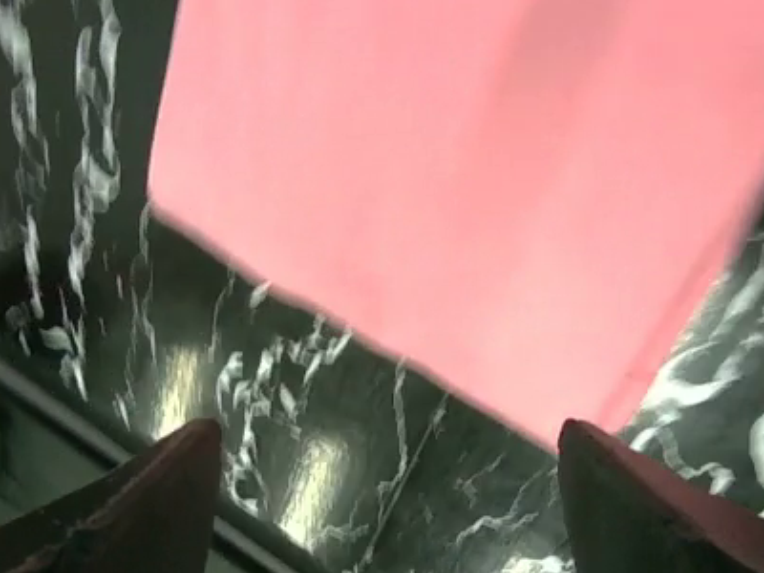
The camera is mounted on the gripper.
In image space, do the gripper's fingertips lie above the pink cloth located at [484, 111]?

no

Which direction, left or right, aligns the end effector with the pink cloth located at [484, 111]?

right

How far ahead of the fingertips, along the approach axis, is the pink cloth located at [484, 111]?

0.139 metres

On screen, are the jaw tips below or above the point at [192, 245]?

below

